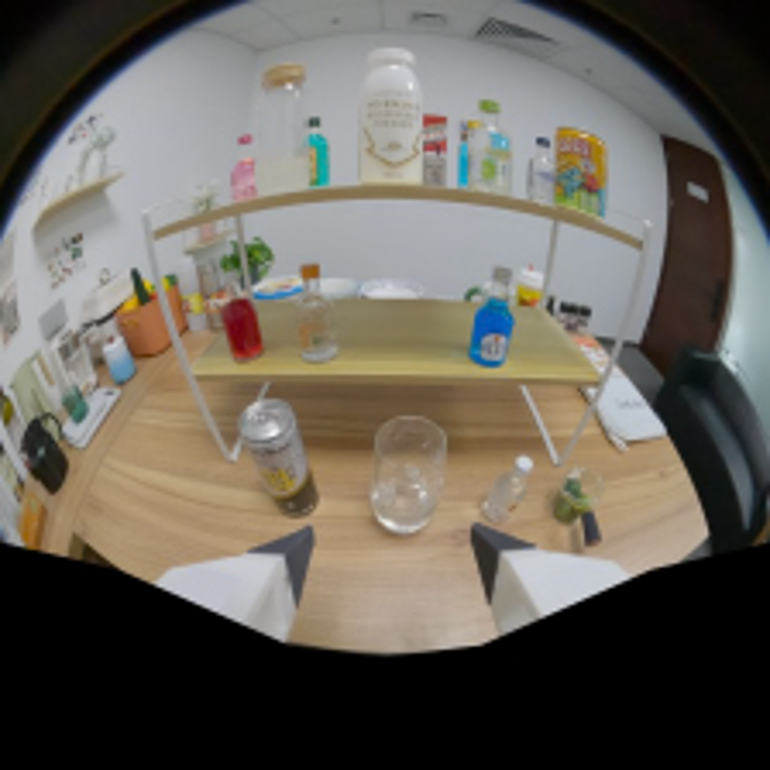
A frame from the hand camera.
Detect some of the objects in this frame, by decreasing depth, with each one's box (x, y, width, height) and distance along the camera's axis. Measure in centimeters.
white bottle: [175, 258, 35, 72]; 62.0 cm
white notebook: [598, 371, 69, 72]; 44.6 cm
two-tier wooden shelf rack: [141, 186, 512, 278]; 33.3 cm
clear glass cup: [371, 416, 76, 117]; 30.3 cm
clear glass cup: [553, 468, 52, 54]; 30.2 cm
white bottle: [481, 457, 52, 65]; 28.8 cm
red liquid bottle: [220, 296, 45, 65]; 27.8 cm
clear glass bottle: [296, 265, 41, 96]; 26.6 cm
blue liquid bottle: [468, 268, 48, 100]; 26.6 cm
clear glass bottle: [230, 134, 28, 65]; 26.0 cm
clear glass bottle: [309, 117, 21, 69]; 25.0 cm
white bottle: [526, 138, 27, 68]; 24.9 cm
silver beverage can: [237, 399, 79, 117]; 24.4 cm
clear glass bottle: [468, 120, 20, 72]; 17.4 cm

